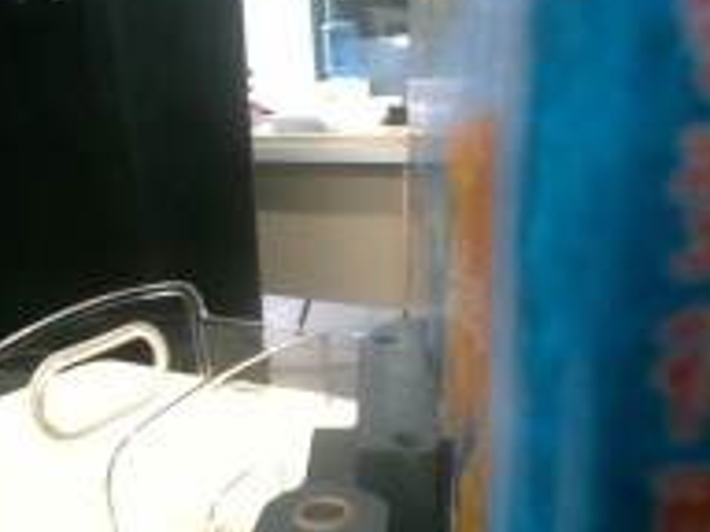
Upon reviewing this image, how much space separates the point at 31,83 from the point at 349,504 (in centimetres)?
157.6

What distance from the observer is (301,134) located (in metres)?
1.873

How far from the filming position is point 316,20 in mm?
3977

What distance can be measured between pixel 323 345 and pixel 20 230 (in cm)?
125.6

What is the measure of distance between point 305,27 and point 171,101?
2587 mm

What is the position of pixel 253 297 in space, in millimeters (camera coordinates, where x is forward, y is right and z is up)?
(1732, -216, -70)

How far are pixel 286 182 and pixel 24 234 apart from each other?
63.4cm

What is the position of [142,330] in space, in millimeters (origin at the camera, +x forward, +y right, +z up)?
(373, -97, -30)

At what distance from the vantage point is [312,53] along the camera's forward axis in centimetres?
402.6

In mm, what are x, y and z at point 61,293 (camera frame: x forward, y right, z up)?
(1551, -558, -55)

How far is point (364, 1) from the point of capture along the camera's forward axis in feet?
12.629

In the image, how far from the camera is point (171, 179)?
5.117ft

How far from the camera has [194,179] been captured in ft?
5.240

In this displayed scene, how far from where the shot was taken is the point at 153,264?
1.547 m

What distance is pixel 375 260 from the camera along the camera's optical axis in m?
1.869

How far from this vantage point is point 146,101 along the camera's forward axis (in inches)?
59.27
